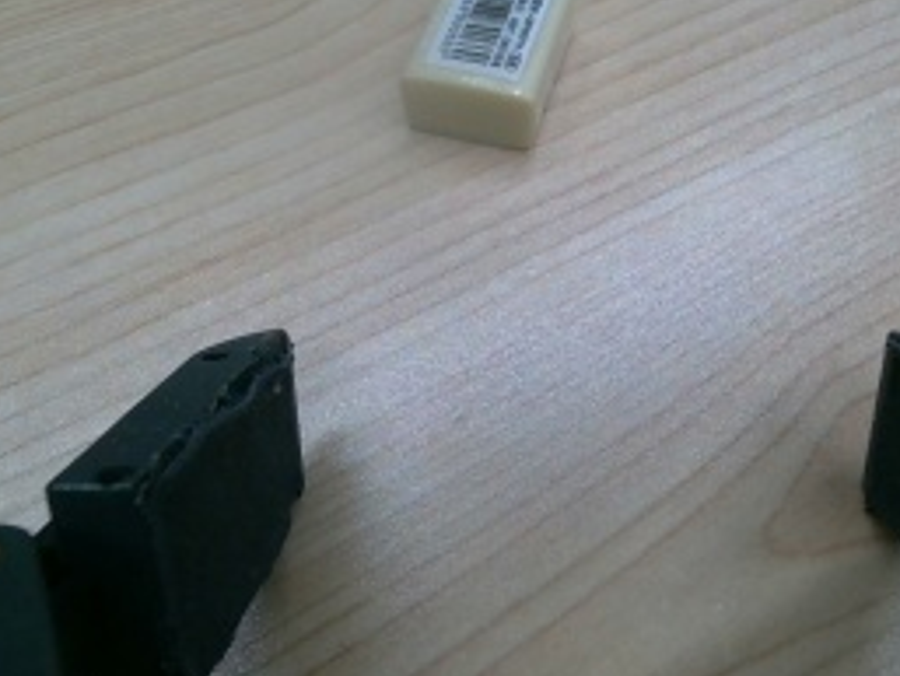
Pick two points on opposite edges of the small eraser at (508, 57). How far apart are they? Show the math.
Actual size ≈ 2.2 cm
Edges: (430, 31), (556, 73)
Size in pixels = √((556 − 430)² + (73 − 31)²) = 133 px
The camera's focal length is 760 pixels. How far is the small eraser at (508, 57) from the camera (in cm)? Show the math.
Depth = focal length × actual size / size in pixels = 760 × 2.2 / 133 = 12.6 cm
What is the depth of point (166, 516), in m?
0.062
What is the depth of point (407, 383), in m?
0.112
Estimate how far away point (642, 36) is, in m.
0.146
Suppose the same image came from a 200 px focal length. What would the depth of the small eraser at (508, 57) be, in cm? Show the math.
Depth = focal length × actual size / size in pixels = 200 × 2.2 / 133 = 3.3 cm
